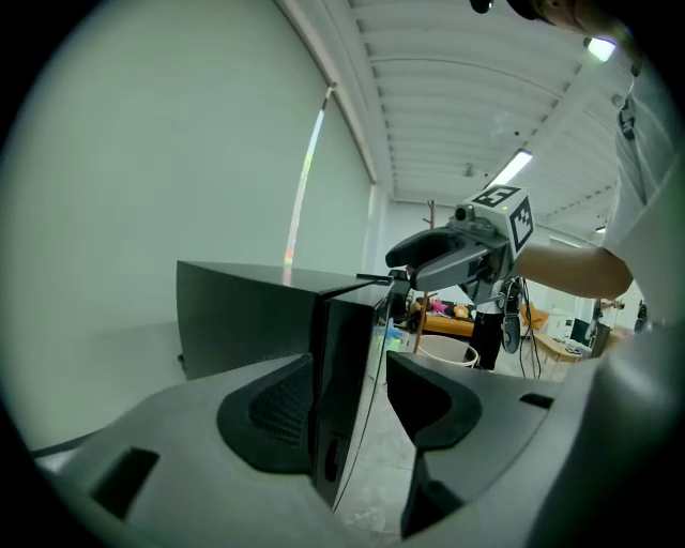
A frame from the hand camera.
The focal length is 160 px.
- estimated depth of point (352,164): 1.62 meters
- point (428,152) distance from viewpoint: 1.85 meters
- point (456,314) distance to camera: 2.85 meters
- more distant: point (366,264) or point (324,324): point (366,264)
- point (350,245) camera range: 1.98 meters
- estimated depth of point (436,216): 2.98 meters
- true distance point (456,314) to point (324,324): 3.58 meters
